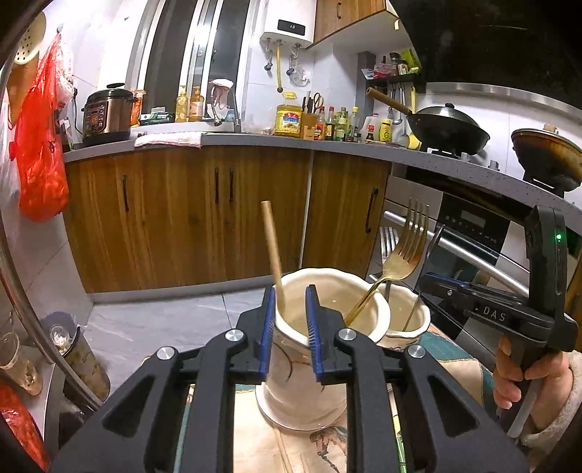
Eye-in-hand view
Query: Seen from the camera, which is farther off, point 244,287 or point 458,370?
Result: point 244,287
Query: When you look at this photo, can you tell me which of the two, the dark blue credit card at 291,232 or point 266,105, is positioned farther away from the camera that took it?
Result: dark blue credit card not visible
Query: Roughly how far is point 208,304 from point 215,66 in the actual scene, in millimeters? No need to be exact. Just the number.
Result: 1586
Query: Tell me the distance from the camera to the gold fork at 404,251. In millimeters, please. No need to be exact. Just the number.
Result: 149
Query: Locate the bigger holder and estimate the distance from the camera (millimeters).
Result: 302,378, 123 millimetres
